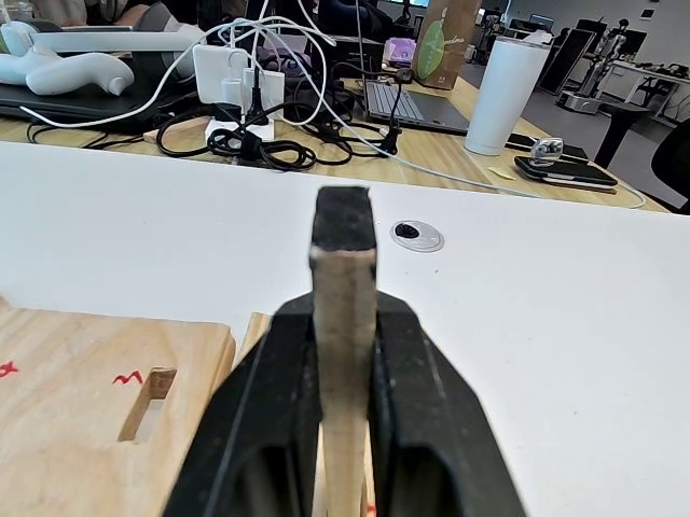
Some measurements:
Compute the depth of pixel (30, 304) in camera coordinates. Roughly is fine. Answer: 0.22 m
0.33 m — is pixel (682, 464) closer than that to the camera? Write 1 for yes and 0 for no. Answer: 1
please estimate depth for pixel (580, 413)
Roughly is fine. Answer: 0.21 m
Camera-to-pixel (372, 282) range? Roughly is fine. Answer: 0.06 m
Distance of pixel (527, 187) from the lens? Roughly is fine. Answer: 0.51 m
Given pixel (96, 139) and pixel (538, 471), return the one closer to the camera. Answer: Pixel (538, 471)
